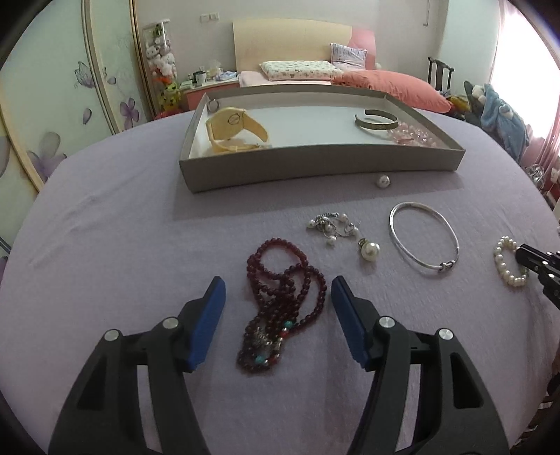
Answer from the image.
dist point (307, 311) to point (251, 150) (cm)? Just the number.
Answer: 11.9
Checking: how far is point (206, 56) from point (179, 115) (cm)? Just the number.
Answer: 184.5
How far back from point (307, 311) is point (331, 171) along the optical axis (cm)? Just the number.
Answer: 6.9
